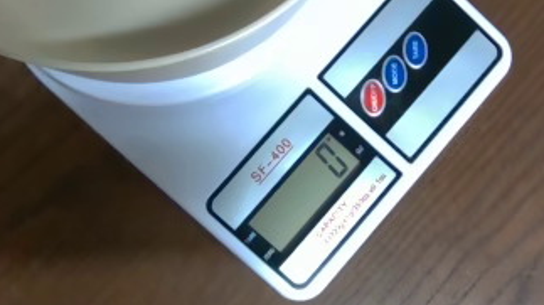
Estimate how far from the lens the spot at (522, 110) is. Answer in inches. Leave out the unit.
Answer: 10.2
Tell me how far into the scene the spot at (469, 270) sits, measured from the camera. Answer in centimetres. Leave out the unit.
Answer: 24.6
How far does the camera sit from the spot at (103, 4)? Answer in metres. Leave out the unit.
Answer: 0.219
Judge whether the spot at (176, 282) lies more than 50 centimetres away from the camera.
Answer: No
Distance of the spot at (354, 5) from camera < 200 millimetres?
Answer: No
